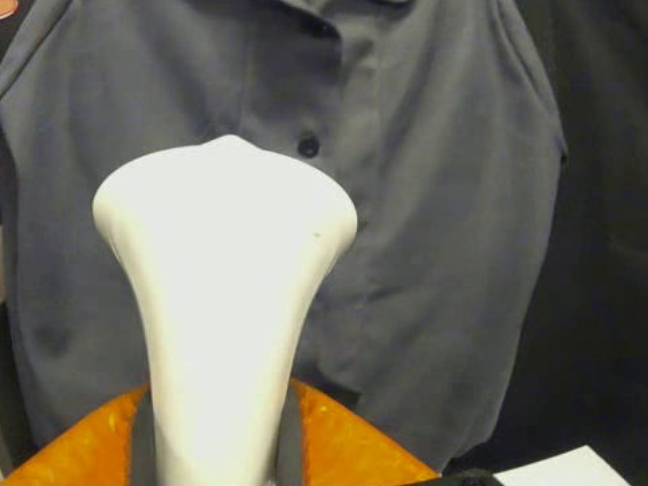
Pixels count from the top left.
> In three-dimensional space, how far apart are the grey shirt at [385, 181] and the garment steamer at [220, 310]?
~0.232 m.
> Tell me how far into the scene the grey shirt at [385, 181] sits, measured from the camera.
~0.332 m.
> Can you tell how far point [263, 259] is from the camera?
~0.138 m.
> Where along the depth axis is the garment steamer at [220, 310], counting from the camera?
~0.127 m.
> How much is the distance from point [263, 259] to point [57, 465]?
~0.092 m.
